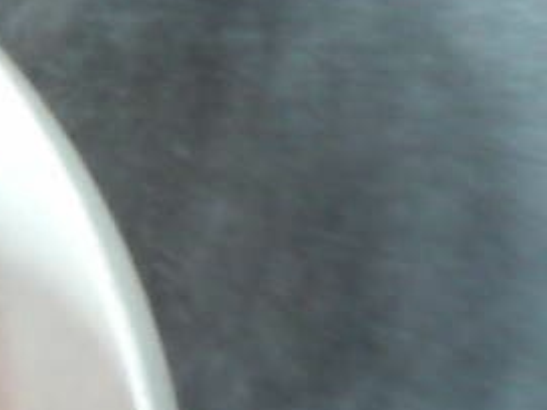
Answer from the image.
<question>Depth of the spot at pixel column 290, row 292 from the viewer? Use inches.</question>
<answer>7.0 in</answer>
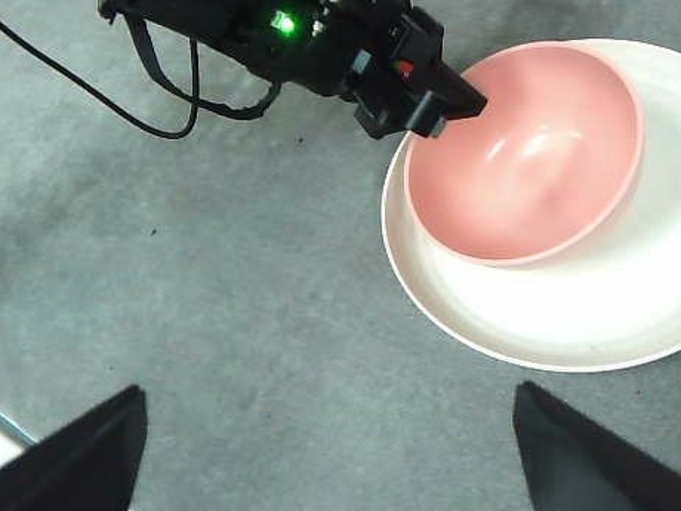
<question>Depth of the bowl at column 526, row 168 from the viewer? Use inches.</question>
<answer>15.3 in</answer>
